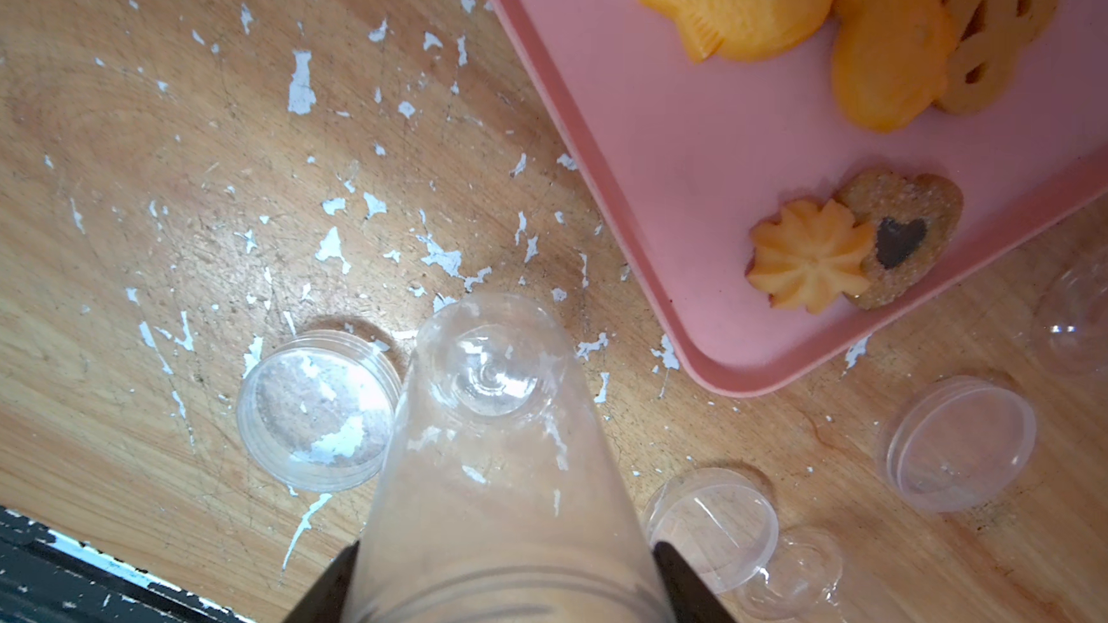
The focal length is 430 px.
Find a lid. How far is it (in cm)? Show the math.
Position in the image: (320, 392)
Edge pixels: (301, 488), (332, 331)
Apparent span = sqrt((332 - 301)**2 + (488 - 331)**2) = 160 px
Real span ~ 7.6 cm
Depth = focal length * real span / apparent span = 430 * 7.6 / 160 = 20.4 cm
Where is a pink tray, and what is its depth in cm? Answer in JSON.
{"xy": [710, 140], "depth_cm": 16.4}
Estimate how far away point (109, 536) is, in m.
0.21
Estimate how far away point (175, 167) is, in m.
0.16
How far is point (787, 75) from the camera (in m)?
0.16
